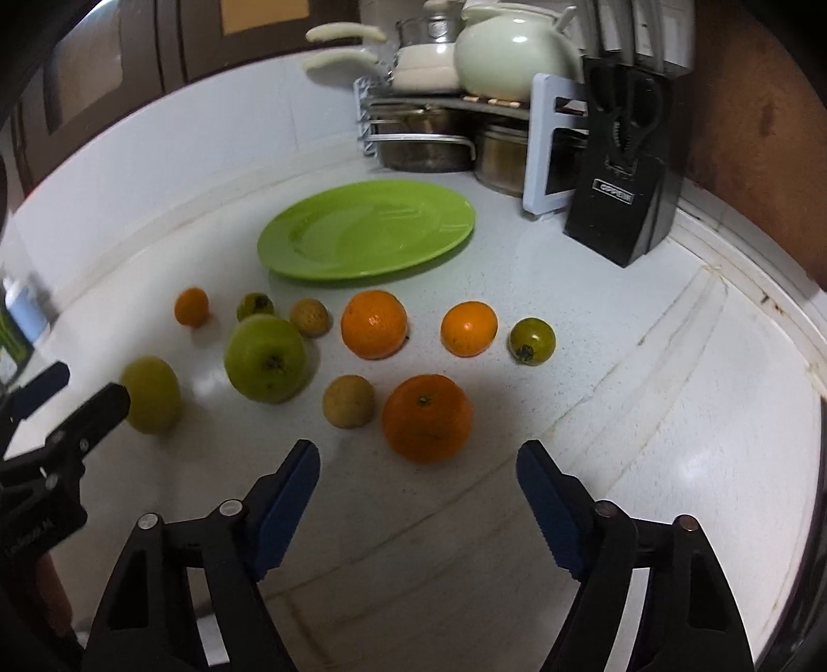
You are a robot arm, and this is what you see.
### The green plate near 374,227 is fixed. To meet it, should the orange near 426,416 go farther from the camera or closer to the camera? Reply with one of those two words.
Farther

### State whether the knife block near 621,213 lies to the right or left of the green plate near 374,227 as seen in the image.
Right

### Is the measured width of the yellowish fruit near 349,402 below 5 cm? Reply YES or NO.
YES

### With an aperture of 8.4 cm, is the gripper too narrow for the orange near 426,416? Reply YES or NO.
NO

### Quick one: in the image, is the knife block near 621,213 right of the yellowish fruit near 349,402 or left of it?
Right

